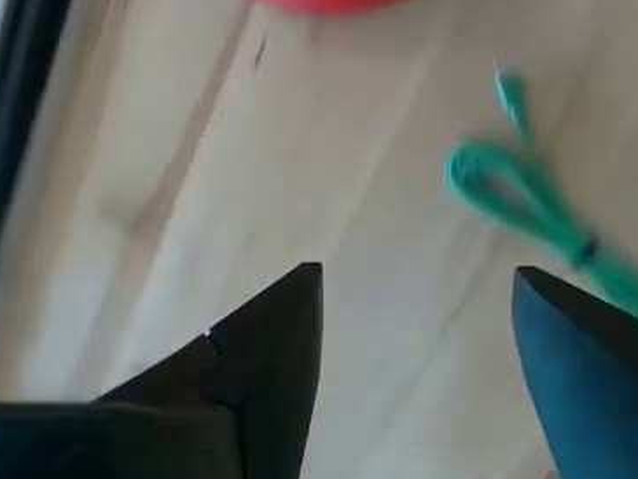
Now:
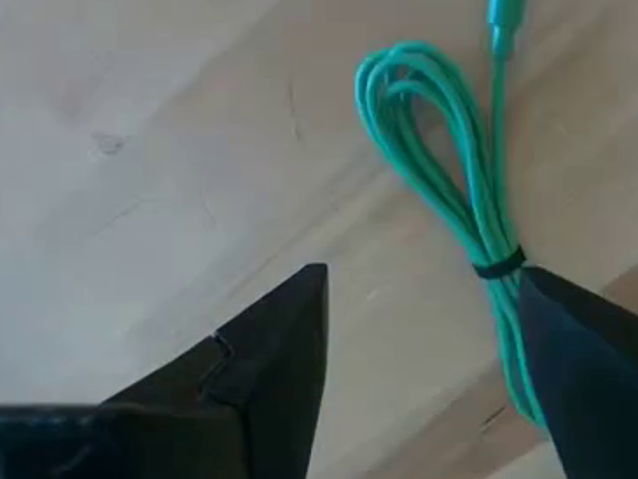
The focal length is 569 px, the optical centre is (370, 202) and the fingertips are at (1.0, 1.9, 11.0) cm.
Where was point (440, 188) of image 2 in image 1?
[520, 218]
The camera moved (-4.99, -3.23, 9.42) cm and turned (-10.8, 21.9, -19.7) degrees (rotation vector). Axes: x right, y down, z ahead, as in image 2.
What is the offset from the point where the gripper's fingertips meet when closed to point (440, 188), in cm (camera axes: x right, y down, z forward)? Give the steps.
Same point in image 1: (520, 218)
Lens distortion: small
Corrected for the turn = (520, 218) rotated by (10.8, -21.9, 19.7) degrees = (307, 124)
Shift in x = 307 − 440 = -133 px
Pixels from centre = 307 − 370 = -63 px
Depth = (focal length × move right − pixels from centre × move ahead) ÷ shift = (569 × (-4.99) − (-63) × 9.42) ÷ (-133) = (-2839.31 − (-593.46)) ÷ (-133) = -2245.85 ÷ (-133) = 16.9 cm
Right of the camera = (x − centre x) × depth ÷ focal length = (440 − 370) × 16.9 ÷ 569 = 2.1 cm
Down from the camera = (y − centre y) × depth ÷ focal length = (188 − 202) × 16.9 ÷ 569 = -0.4 cm
From the fingertips = (right, down, depth) − fingertips = (2.1, -0.4, 16.9) − (1.0, 1.9, 11.0) = (1.1, -2.3, 5.9) cm
Between the fingers? no
